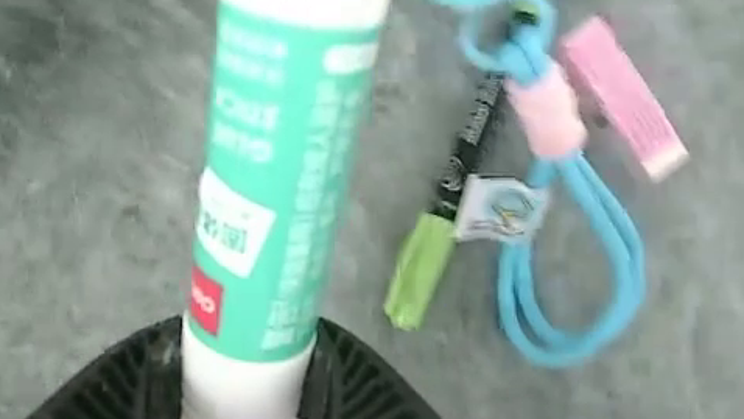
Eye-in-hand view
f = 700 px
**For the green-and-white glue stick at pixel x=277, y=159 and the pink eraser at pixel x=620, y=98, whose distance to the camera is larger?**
I think the pink eraser.

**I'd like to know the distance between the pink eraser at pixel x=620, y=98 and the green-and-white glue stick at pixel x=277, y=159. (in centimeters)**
~20 cm

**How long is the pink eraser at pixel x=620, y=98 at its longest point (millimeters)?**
Somewhere around 60 mm.

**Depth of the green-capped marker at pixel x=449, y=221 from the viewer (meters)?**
Around 0.24 m.

